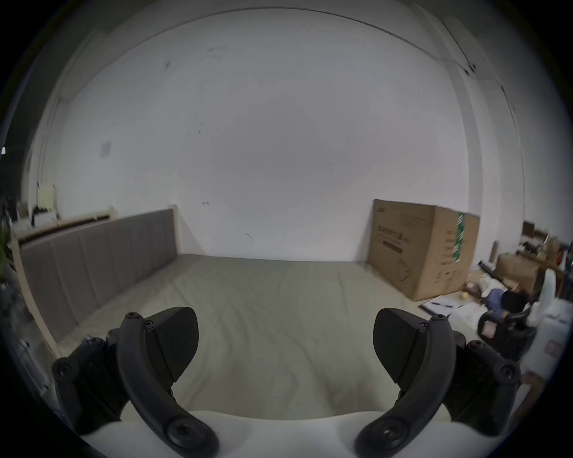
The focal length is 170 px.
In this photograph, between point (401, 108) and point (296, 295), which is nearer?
point (296, 295)

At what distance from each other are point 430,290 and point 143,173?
218.5 centimetres

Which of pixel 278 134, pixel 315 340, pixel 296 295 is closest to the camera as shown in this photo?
pixel 315 340

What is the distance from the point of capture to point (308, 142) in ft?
3.555

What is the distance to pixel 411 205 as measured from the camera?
0.750 metres

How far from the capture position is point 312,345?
0.460 meters

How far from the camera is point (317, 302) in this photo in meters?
0.708

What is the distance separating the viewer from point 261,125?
3.431 ft

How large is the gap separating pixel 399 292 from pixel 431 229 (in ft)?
1.261

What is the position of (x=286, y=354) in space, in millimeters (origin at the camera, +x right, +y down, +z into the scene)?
(-1, 376, 420)

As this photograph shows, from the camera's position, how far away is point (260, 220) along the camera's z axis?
3.870ft

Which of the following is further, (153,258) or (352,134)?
(352,134)

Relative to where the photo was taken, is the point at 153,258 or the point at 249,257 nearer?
the point at 153,258

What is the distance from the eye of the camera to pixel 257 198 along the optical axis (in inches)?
45.29

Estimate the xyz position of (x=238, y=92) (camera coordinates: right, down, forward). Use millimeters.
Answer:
(-370, -1042, 977)

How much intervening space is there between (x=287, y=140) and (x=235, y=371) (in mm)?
1255

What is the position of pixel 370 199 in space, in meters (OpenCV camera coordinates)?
(0.634, -0.229, 1.173)

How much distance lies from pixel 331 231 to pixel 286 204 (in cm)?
37.6

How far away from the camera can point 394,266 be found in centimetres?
88.4

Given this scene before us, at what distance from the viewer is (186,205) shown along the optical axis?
1.136 m

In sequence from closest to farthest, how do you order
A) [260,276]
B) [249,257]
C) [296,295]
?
[296,295] < [260,276] < [249,257]

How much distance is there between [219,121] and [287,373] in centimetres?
145.4

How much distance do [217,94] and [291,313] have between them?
1534mm
